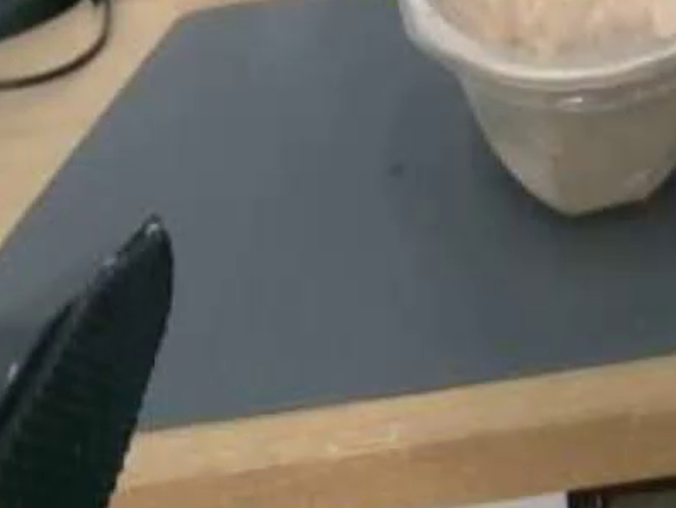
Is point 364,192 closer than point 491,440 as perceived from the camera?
No

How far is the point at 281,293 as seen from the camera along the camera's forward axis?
1.057 feet

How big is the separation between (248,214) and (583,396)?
0.177 m

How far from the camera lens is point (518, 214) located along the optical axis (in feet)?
1.076

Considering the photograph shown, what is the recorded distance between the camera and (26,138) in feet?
1.680

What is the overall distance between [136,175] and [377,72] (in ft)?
0.452

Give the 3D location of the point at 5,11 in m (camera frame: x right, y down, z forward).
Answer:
(-0.266, -0.149, 0.694)

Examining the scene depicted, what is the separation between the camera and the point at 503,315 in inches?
11.15

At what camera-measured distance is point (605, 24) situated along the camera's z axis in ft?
1.248

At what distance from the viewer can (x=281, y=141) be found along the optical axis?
42.9 cm

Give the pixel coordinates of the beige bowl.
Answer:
(588, 29)

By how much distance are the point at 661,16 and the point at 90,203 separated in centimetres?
27.9

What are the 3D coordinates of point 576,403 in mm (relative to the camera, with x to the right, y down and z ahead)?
(71, 33, 243)

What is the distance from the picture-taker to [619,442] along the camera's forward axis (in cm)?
24.0

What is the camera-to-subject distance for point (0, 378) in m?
0.085

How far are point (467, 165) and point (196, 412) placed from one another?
151mm

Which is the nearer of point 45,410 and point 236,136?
point 45,410
